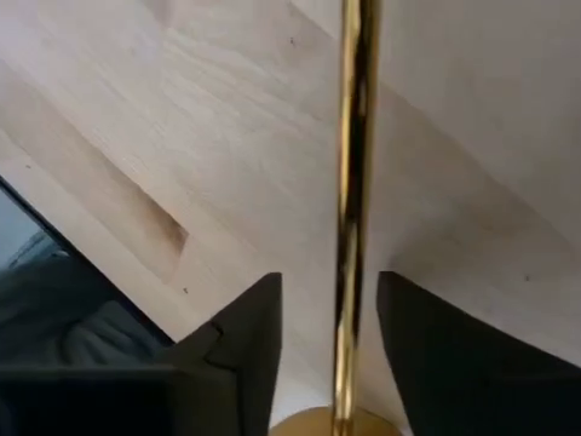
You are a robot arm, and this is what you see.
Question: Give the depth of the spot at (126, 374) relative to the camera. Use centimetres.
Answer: 3.4 centimetres

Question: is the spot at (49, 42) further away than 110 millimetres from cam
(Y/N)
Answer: Y

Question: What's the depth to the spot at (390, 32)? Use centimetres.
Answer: 8.2 centimetres

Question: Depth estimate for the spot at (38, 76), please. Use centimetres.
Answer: 16.9 centimetres

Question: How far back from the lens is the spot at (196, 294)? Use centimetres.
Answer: 19.4 centimetres

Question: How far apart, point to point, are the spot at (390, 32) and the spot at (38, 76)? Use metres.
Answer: 0.158 metres

